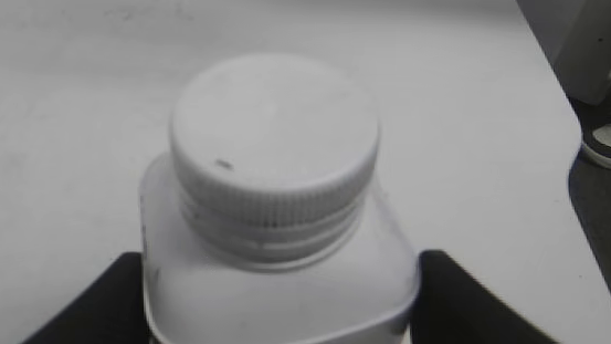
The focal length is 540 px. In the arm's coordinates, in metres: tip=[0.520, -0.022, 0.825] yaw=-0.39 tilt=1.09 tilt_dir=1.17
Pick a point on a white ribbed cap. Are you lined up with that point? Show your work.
White ribbed cap: at (274, 153)
Where the gripper would land if it went straight down: (282, 294)
Offset right in the picture ≈ -0.003 m
Offset up in the picture ≈ 0.006 m
Picture right, in the arm's axes = (cos(yaw), sin(yaw)) = (cos(-0.39), sin(-0.39)) = (0.925, -0.380)
Picture up, in the arm's axes = (-sin(yaw), cos(yaw)) = (0.380, 0.925)
Move = offset right × picture right + offset up × picture up = -0.003 × (0.925, -0.380) + 0.006 × (0.380, 0.925) = (0.000, 0.007) m
New position = tip + move = (0.520, -0.022) + (0.000, 0.007) = (0.520, -0.015) m
Length of the move = √(0.000² + 0.007²) = 0.007 m
Lined up (within 0.02 m)? 0.007 < 0.02, so yes
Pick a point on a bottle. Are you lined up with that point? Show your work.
Bottle: at (276, 327)
Where the gripper would land if it went straight down: (282, 294)
Offset right in the picture ≈ -0.002 m
Offset up in the picture ≈ -0.015 m
Picture right, in the arm's axes = (cos(yaw), sin(yaw)) = (cos(-0.39), sin(-0.39)) = (0.925, -0.380)
Picture up, in the arm's axes = (-sin(yaw), cos(yaw)) = (0.380, 0.925)
Move = offset right × picture right + offset up × picture up = -0.002 × (0.925, -0.380) + (-0.015) × (0.380, 0.925) = (-0.008, -0.013) m
New position = tip + move = (0.520, -0.022) + (-0.008, -0.013) = (0.512, -0.035) m
Length of the move = √((-0.008)² + (-0.013)²) = 0.015 m
Lined up (within 0.02 m)? 0.015 < 0.02, so yes
